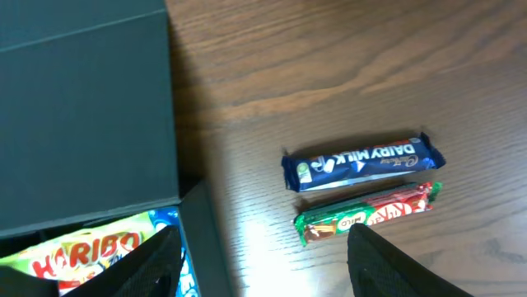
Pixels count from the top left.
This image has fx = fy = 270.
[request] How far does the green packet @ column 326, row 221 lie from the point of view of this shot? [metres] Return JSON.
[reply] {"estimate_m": 0.256}
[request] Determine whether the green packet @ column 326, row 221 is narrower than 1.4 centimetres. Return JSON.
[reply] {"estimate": false}
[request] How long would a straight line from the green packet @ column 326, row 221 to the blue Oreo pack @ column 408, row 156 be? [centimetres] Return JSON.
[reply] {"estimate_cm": 9.6}
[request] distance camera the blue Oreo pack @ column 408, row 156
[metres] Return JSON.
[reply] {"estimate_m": 0.242}
